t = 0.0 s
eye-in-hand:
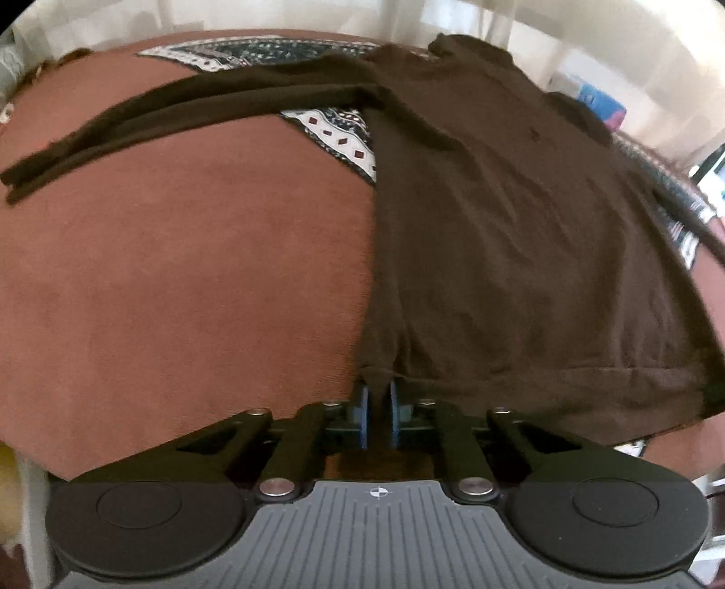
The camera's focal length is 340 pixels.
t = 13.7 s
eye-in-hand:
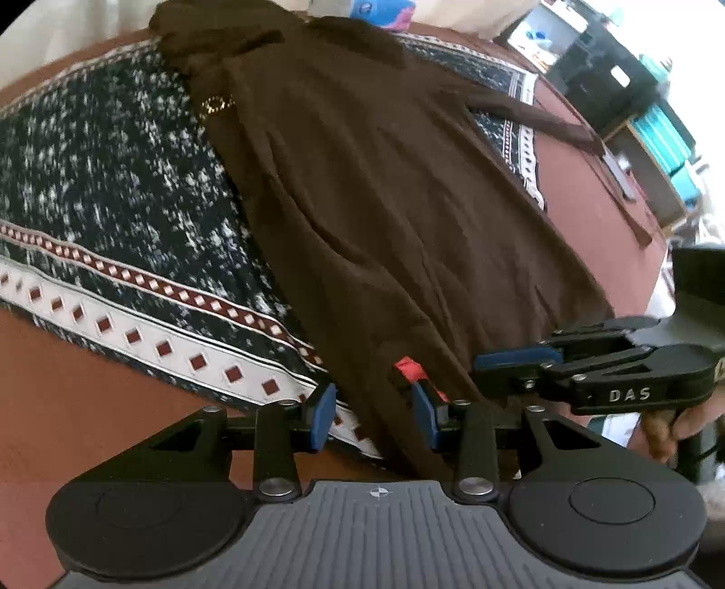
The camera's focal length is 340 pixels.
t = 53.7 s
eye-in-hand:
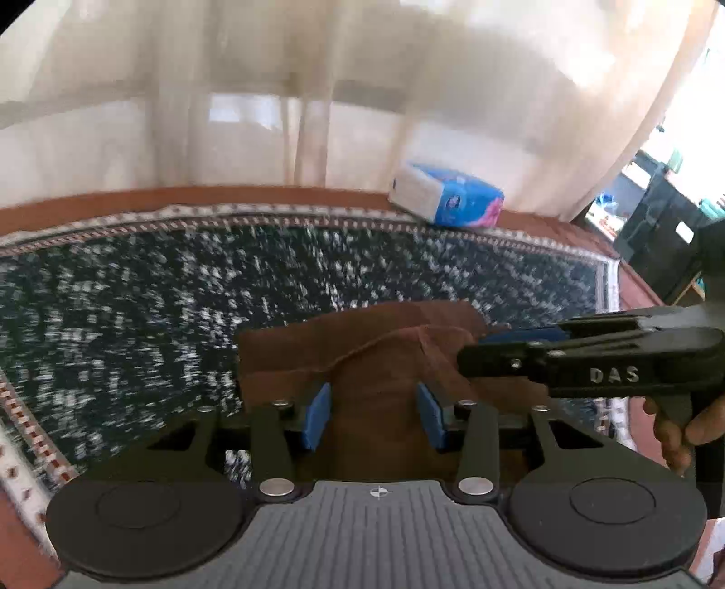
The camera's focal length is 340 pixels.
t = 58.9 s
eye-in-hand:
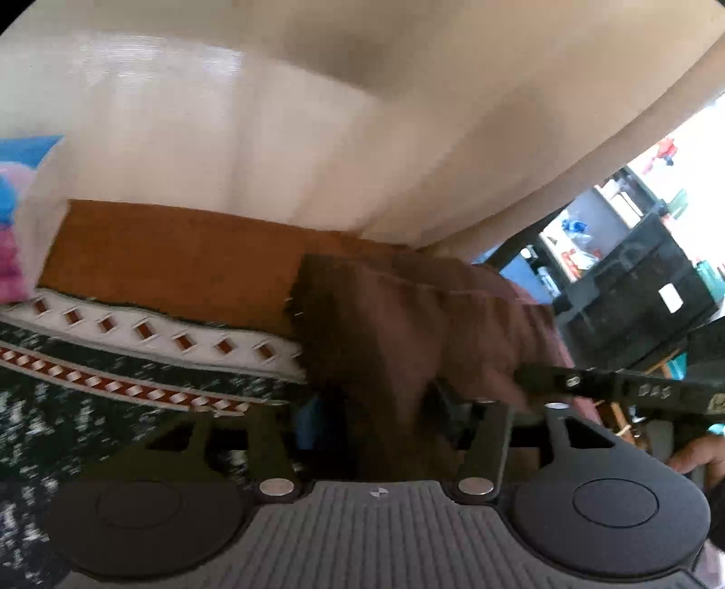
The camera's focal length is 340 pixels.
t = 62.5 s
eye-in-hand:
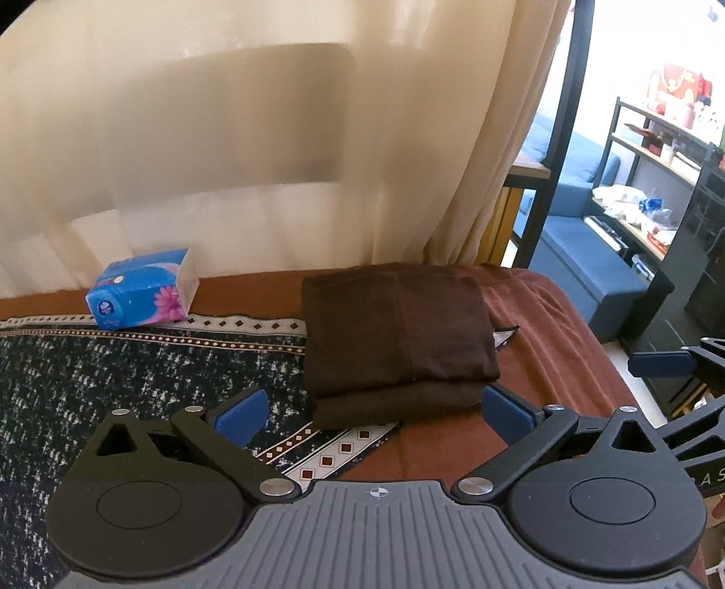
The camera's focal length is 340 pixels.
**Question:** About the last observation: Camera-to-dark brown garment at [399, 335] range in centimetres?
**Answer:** About 31.1 centimetres

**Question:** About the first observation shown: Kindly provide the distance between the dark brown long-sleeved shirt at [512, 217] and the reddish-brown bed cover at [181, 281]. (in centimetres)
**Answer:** About 23.0 centimetres

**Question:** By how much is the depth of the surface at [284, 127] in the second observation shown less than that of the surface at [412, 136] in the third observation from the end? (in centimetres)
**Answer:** 21.9 centimetres

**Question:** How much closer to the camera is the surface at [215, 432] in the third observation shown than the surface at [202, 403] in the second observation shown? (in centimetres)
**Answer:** 7.6 centimetres

